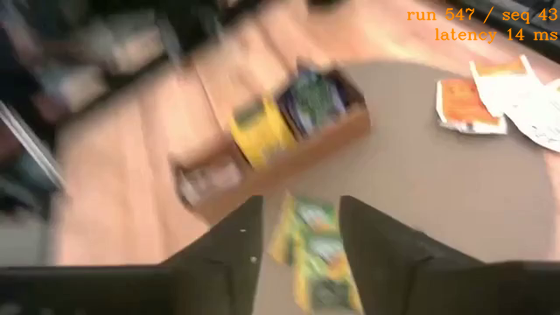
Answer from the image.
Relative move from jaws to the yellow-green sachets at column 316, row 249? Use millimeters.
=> It needs 30mm right, 141mm down and 154mm forward.
